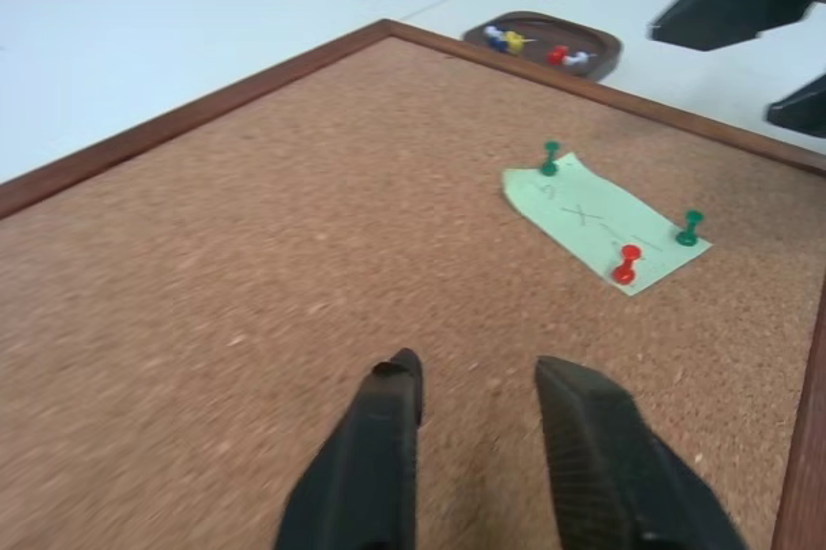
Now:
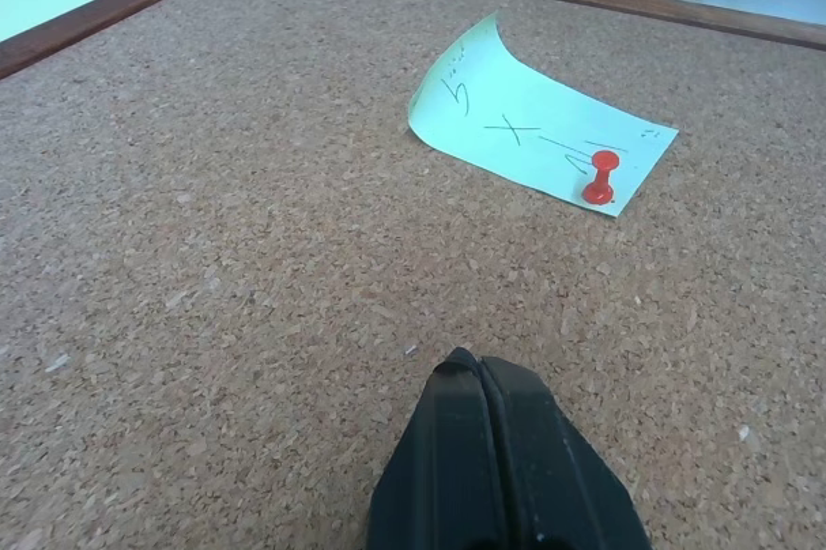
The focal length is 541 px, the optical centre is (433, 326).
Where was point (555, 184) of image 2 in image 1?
[595, 262]
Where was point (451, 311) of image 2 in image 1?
[504, 344]
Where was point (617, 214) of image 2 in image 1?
[634, 292]
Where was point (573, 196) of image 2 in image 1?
[605, 274]
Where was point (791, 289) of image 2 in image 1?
[757, 365]
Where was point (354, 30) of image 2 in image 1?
[453, 118]
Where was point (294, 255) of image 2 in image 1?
[397, 289]
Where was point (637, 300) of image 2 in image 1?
[639, 356]
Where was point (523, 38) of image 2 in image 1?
[585, 140]
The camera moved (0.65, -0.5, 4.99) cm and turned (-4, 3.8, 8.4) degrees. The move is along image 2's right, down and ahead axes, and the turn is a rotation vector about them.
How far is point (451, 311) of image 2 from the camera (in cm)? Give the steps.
Same point in image 1: (504, 344)
Lens distortion: small
With the camera's turn undone = (504, 344) rotated by (4, -3.8, -8.4) degrees = (467, 298)
Shift in x = 467 - 451 = 16 px
Pixels from centre = 467 - 433 = 34 px
Depth = (focal length · move right - pixels from centre · move ahead) / shift = (541 · 0.65 - 34 · 4.99) / 16 = (351.65 - 169.66) / 16 = 181.99 / 16 = 11.4 cm
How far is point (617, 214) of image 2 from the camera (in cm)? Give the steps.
Same point in image 1: (634, 292)
Lens distortion: small
With the camera's turn undone = (634, 292) rotated by (4, -3.8, -8.4) degrees = (586, 229)
Shift in x = 586 - 617 = -31 px
Pixels from centre = 586 - 433 = 153 px
Depth = (focal length · move right - pixels from centre · move ahead) / shift = (541 · 0.65 - 153 · 4.99) / (-31) = (351.65 - 763.47) / (-31) = -411.82 / (-31) = 13.3 cm
